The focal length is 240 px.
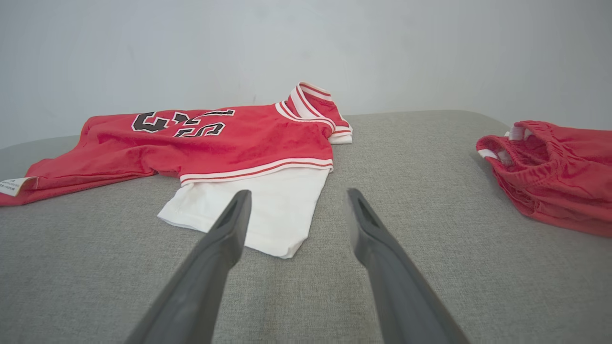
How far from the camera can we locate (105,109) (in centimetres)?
59.1

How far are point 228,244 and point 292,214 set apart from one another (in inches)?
5.21

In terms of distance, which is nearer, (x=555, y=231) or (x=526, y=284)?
(x=526, y=284)

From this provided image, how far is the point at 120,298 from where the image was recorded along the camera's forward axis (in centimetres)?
16.7

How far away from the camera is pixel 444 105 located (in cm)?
58.1

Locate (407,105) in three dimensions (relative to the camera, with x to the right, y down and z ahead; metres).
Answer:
(0.252, -0.213, 0.584)

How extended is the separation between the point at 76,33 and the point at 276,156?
62.0 centimetres

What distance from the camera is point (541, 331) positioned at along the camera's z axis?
0.447 ft

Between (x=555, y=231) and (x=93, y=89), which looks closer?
(x=555, y=231)

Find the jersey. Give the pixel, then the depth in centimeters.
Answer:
[215, 138], 29.0 centimeters

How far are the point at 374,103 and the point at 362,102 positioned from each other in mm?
31

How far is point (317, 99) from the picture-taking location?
0.361 meters

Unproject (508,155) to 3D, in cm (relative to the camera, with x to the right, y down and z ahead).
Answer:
(22.1, -3.8, 24.9)

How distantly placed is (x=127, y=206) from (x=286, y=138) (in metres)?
0.192

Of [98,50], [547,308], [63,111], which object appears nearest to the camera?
[547,308]

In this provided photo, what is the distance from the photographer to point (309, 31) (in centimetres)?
49.8

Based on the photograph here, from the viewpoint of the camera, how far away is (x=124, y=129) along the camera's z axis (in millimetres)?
325

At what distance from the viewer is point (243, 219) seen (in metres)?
0.098

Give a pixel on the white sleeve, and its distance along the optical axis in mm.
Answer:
(258,215), 215 mm
